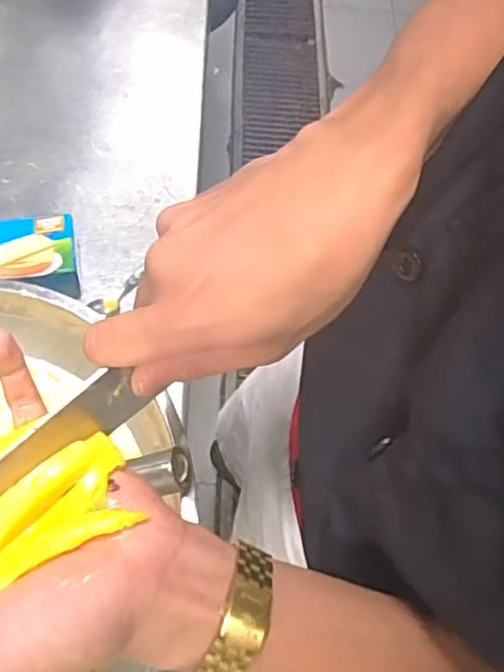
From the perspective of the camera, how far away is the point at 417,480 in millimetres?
270

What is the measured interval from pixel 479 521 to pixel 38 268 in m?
0.405

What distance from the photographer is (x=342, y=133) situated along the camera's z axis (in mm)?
255

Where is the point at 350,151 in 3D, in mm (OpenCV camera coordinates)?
(39, -76, 250)

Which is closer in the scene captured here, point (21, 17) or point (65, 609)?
point (65, 609)

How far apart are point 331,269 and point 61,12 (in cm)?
67.6

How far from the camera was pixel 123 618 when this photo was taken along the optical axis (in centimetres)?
24.9

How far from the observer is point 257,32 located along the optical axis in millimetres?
1823

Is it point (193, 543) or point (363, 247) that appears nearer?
point (363, 247)

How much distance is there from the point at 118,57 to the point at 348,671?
66.4 cm

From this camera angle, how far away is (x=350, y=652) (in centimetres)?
28.3

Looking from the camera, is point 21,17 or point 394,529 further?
point 21,17

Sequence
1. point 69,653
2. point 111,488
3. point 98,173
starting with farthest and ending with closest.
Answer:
point 98,173 > point 111,488 > point 69,653

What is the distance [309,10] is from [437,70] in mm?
1850

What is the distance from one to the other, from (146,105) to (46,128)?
4.58 inches

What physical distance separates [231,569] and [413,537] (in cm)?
8.1

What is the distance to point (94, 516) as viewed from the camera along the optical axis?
0.881 feet

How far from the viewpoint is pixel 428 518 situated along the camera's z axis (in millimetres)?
268

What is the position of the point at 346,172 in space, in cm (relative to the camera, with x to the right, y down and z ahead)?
(3.7, -6.7, 24.6)

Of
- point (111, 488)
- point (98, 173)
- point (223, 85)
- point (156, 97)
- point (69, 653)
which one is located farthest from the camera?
point (223, 85)

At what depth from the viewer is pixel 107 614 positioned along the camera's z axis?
0.245 metres

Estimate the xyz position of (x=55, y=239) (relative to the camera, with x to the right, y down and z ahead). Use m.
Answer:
(-0.176, -0.087, 0.526)

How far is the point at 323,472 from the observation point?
36.0 cm
